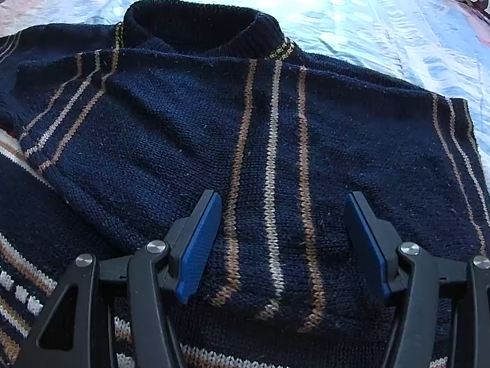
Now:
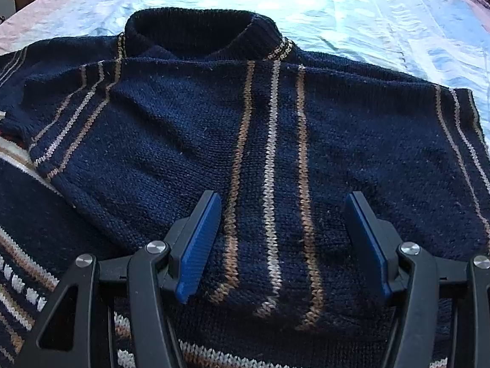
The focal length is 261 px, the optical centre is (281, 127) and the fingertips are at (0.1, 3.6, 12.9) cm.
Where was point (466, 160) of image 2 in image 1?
[460, 168]
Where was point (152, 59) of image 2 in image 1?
[151, 51]
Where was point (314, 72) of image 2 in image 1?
[315, 74]
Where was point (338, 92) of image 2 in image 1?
[339, 95]
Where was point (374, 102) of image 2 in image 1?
[374, 107]
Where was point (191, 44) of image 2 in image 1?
[190, 38]
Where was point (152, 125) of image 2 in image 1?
[150, 120]
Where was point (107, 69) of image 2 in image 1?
[103, 59]
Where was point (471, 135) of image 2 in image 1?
[465, 144]
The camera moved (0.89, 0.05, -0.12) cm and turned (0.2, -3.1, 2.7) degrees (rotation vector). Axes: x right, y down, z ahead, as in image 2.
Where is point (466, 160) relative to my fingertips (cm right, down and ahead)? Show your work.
Match in image 1: (460, 168)
Lens distortion: large, but it has little effect on this depth
Corrected for the turn = (460, 168) rotated by (-0.2, 3.1, -2.7) degrees = (484, 161)
Disparity in x = 484 − 466 = 18 px
Pixels from centre = 484 − 281 = 203 px
Depth = (focal length × move right − pixels from centre × move ahead) ÷ disparity = (261 × 0.89 − 203 × (-0.12)) ÷ 18 = (232.29 − (-24.36)) ÷ 18 = 256.65 ÷ 18 = 14.3 cm
Right of the camera ≈ 12.6 cm
Down from the camera ≈ 2.2 cm
Offset = (right, down, depth) − fingertips = (12.6, 2.2, 14.3) − (0.1, 3.6, 12.9) = (12.5, -1.4, 1.4) cm
Between the fingers? no
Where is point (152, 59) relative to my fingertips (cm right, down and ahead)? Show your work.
Match in image 1: (151, 51)
Lens distortion: large, but it has little effect on this depth
Corrected for the turn = (151, 51) rotated by (-0.2, 3.1, -2.7) degrees = (165, 60)
Disparity in x = 165 − 152 = 13 px
Pixels from centre = 165 − 281 = -116 px
Depth = (focal length × move right − pixels from centre × move ahead) ÷ disparity = (261 × 0.89 − (-116) × (-0.12)) ÷ 13 = (232.29 − 13.92) ÷ 13 = 218.37 ÷ 13 = 16.8 cm
Right of the camera ≈ -9.4 cm
Down from the camera ≈ -4.9 cm
Offset = (right, down, depth) − fingertips = (-9.4, -4.9, 16.8) − (0.1, 3.6, 12.9) = (-9.5, -8.5, 3.9) cm
Between the fingers? no
